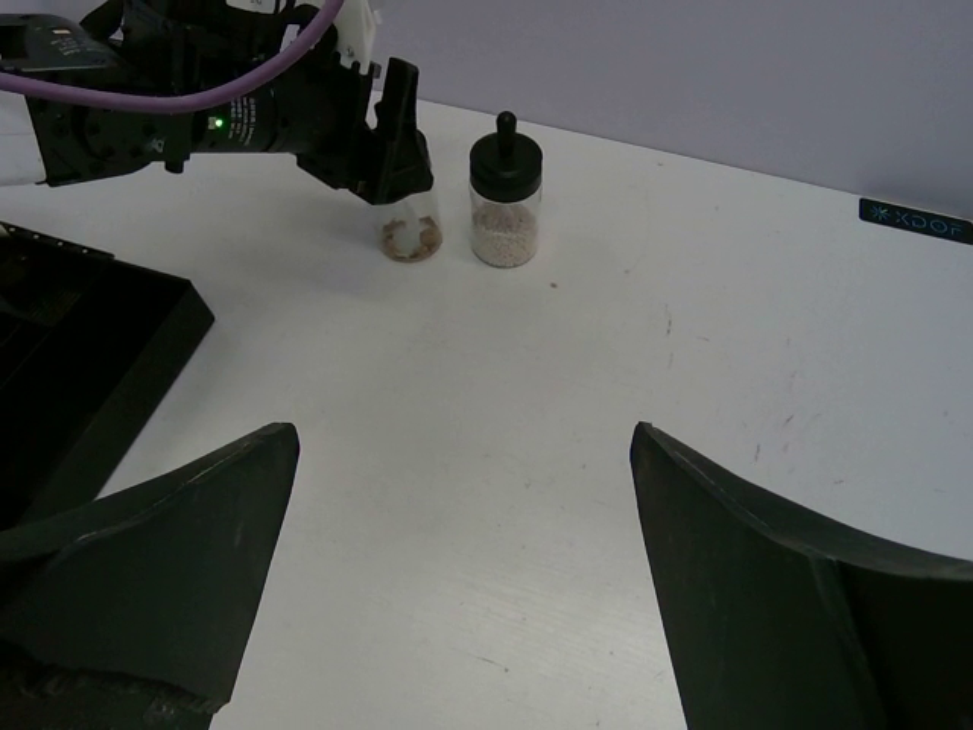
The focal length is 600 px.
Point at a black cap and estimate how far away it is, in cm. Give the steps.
Position in the image: (505, 158)
Endpoints: (481, 139), (535, 193)
Apparent size = sqrt((535 - 481)^2 + (193 - 139)^2) = 76 px
True size: about 6.3 cm
Distance from the camera = focal length * true size / apparent size = 600 * 6.3 / 76 = 49.7 cm
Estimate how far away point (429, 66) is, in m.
0.662
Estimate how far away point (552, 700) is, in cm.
39.0
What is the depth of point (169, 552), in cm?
9.2
